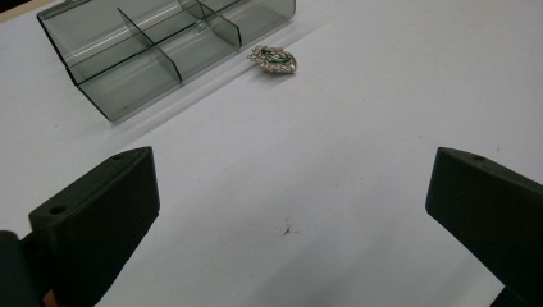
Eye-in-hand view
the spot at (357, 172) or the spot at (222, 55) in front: the spot at (357, 172)
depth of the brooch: 21.7 centimetres
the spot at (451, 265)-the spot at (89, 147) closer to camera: the spot at (451, 265)
